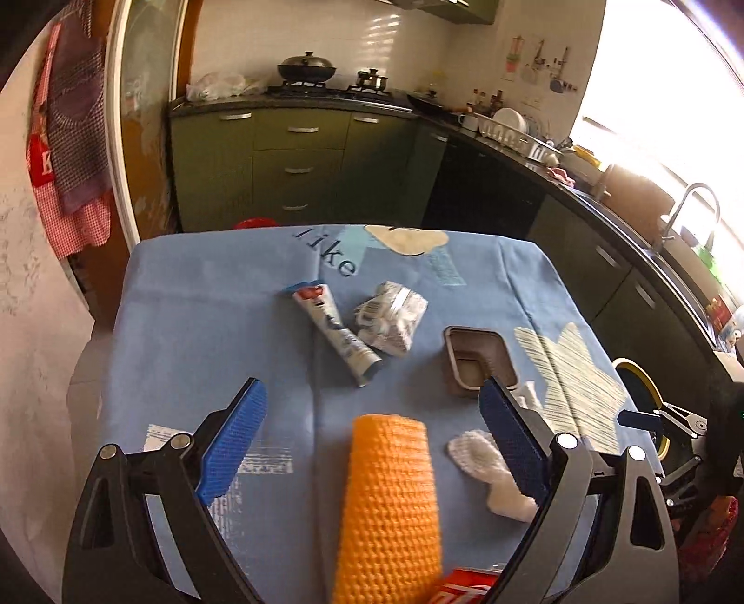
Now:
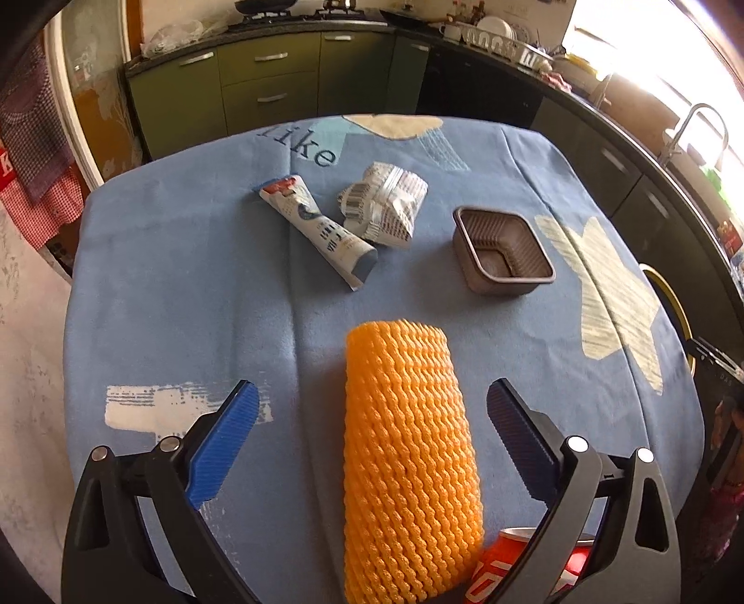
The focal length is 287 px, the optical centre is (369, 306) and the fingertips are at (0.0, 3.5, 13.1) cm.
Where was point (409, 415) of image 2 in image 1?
[393, 478]
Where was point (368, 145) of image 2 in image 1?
[383, 260]
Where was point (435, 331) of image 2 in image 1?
[418, 424]
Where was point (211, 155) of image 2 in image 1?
[251, 244]
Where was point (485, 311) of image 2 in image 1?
[459, 410]
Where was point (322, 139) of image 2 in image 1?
[346, 250]
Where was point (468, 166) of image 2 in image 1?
[465, 281]
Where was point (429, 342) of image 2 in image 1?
[413, 431]
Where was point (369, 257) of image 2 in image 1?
[376, 365]
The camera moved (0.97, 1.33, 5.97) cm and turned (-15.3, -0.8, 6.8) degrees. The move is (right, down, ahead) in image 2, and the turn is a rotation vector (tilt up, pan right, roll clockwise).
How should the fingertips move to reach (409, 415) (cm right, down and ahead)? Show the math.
In image 1: (393, 478)
Lens distortion: too large to triangulate
Depth by eye ≈ 11.2 cm
Right of the camera ≈ 1.7 cm
Down from the camera ≈ 4.6 cm
From the fingertips = (right, down, depth) - fingertips = (1.7, 4.6, 11.2) - (0.0, 3.5, 13.1) = (1.7, 1.1, -1.9) cm
Between the fingers? yes
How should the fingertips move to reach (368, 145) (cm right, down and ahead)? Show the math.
In image 1: (383, 260)
Lens distortion: too large to triangulate
Depth by eye ≈ 24.3 cm
Right of the camera ≈ -0.2 cm
Down from the camera ≈ -15.3 cm
From the fingertips = (right, down, depth) - fingertips = (-0.2, -15.3, 24.3) - (0.0, 3.5, 13.1) = (-0.2, -18.8, 11.2) cm
Between the fingers? no
